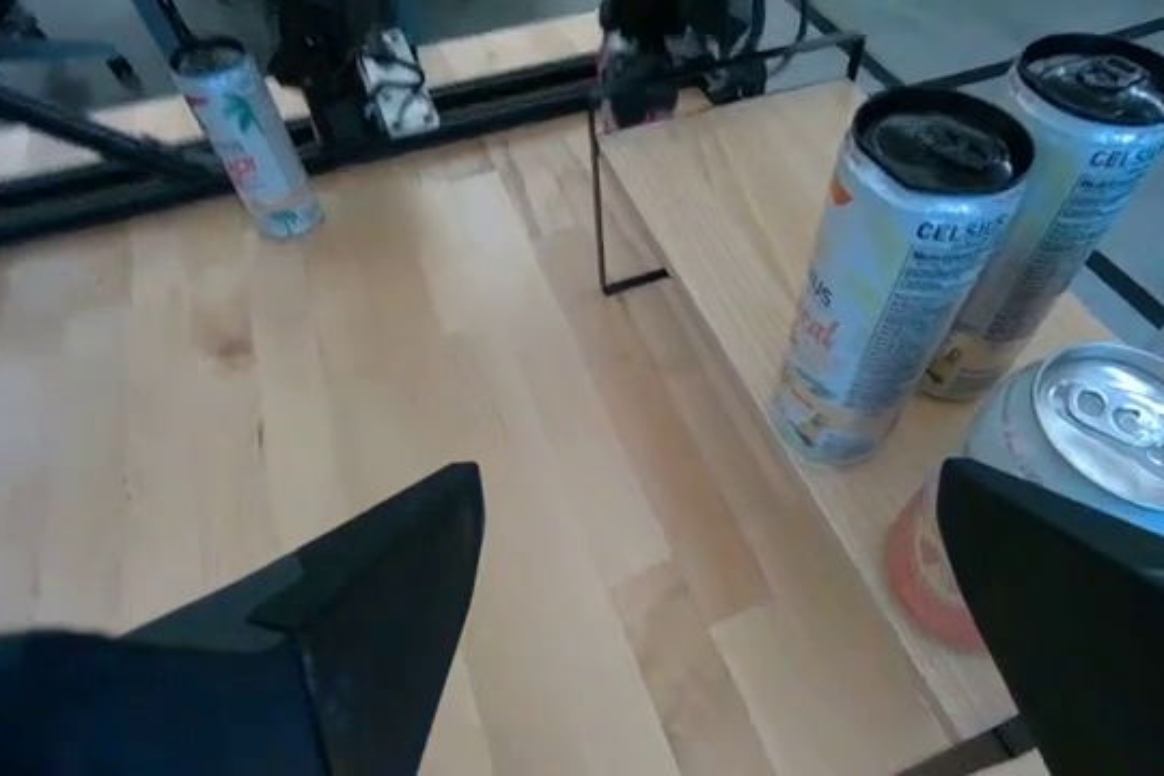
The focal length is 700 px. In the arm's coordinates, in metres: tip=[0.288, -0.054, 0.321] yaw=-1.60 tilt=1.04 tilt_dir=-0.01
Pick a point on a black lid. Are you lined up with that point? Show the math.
Black lid: pixel (1104, 78)
Going straight down, the gripper lands: below the image
Gap right in the image ≈ 0.141 m
Gap up in the image ≈ 0.172 m
Image right, in the arm's axes = (cos(yaw), sin(yaw)) = (cos(-1.60), sin(-1.60)) = (-0.029, -1.000)
Image up, in the arm's axes = (-sin(yaw), cos(yaw)) = (1.000, -0.029)
Move = gap right * image right + gap up * image up = 0.141 * (-0.029, -1.000) + 0.172 * (1.000, -0.029) = (0.168, -0.146) m
New position = tip + move = (0.288, -0.054) + (0.168, -0.146) = (0.456, -0.200) m
Length of the move = sqrt(0.168^2 + (-0.146)^2) = 0.223 m
Lined up (within 0.02 m)? 0.223 >= 0.02, so no
